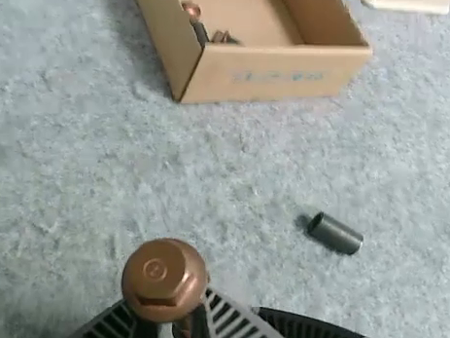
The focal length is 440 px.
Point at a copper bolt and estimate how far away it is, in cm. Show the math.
Position in the image: (162, 278)
Endpoints: (129, 306), (198, 254)
Size in the image = sqrt((198 - 129)^2 + (306 - 254)^2) = 86 px
Real size: about 2.2 cm
Distance = focal length * real size / size in the image = 440 * 2.2 / 86 = 11.3 cm
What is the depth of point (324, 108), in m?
0.267
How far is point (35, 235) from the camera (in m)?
0.199
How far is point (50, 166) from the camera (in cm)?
21.0
